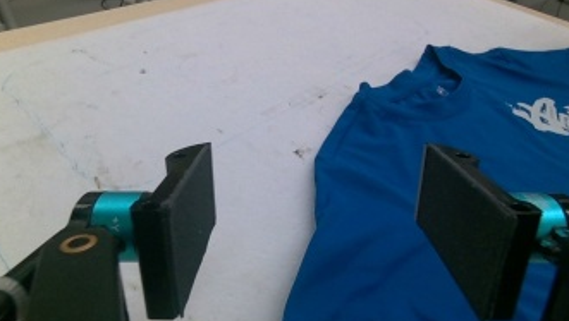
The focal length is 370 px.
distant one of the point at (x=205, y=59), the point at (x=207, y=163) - the point at (x=205, y=59)
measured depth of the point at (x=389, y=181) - 0.242 m
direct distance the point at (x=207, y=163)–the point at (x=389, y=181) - 0.165 m
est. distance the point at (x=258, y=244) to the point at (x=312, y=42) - 0.258 m
